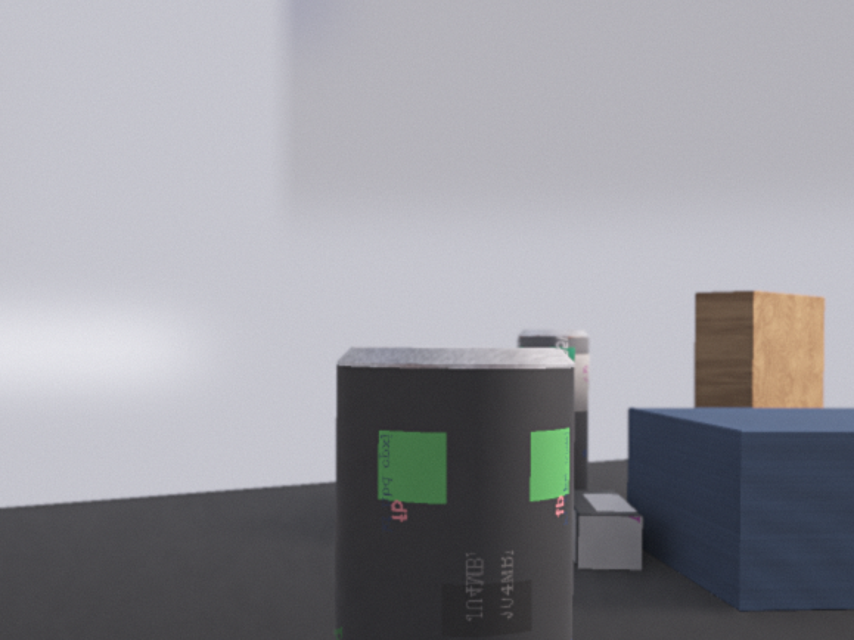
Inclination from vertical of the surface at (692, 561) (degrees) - 0°
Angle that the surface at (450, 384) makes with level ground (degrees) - 90°
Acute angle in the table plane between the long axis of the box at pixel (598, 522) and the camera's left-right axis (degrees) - 88°
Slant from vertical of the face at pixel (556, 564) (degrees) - 0°
